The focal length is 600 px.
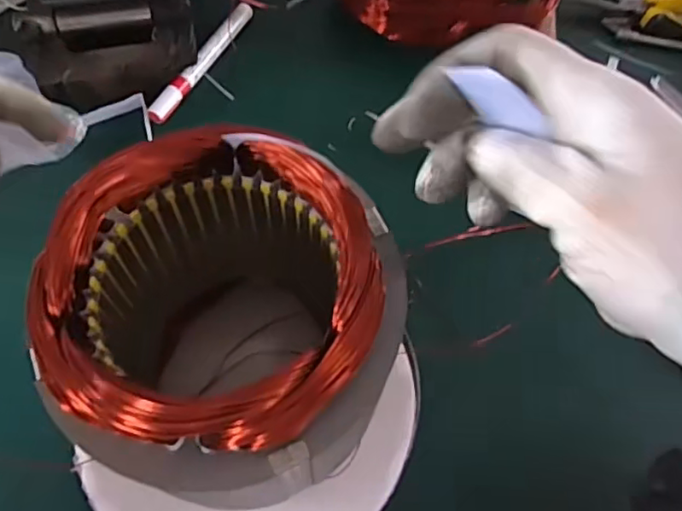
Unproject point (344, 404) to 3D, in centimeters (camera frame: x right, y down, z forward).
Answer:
(0.2, 7.8, 31.9)

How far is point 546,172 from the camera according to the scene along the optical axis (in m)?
0.188

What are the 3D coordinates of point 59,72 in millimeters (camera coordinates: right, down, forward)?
(-221, -144, 457)

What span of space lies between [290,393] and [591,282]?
0.345 feet

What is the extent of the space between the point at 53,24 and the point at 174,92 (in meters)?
0.106

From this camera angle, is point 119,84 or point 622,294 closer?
point 622,294

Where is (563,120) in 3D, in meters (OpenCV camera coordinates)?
(0.072, -0.043, 0.191)

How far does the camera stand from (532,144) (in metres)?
0.197

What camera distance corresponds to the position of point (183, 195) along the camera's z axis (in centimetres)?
27.6

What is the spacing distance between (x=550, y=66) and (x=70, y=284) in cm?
18.9

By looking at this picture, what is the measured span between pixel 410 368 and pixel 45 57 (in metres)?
0.368

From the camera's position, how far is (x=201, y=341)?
0.379m

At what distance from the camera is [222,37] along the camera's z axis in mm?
506

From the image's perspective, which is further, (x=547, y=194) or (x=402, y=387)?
(x=402, y=387)

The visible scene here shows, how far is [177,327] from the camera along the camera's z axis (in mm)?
382

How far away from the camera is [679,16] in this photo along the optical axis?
555 mm

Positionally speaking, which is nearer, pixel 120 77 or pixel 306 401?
pixel 306 401

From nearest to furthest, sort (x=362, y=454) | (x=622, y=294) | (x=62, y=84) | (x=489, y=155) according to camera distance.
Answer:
1. (x=622, y=294)
2. (x=489, y=155)
3. (x=362, y=454)
4. (x=62, y=84)

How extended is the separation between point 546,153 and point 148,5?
39.3cm

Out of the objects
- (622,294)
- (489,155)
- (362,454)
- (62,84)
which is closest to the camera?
(622,294)

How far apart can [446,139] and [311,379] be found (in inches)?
4.26

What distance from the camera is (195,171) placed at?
27.5cm

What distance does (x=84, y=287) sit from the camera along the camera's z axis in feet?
0.807
